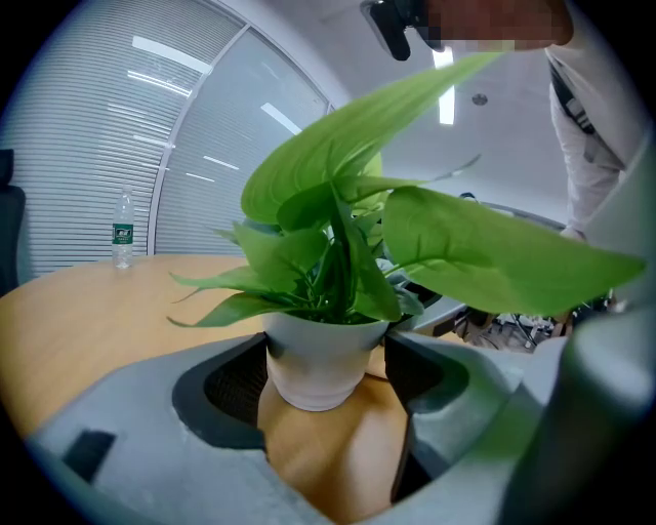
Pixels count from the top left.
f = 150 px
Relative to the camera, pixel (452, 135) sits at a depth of 2.066 meters.
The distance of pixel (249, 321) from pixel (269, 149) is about 1.158 meters.
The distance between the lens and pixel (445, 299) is 0.133 meters.
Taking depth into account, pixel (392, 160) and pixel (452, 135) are 1.384 meters apart.
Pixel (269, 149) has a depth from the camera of 0.918 meters.
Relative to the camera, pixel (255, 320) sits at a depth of 0.236 meters.
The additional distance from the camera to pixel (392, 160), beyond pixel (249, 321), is 2.683 meters.
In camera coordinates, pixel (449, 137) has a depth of 2.121 meters.
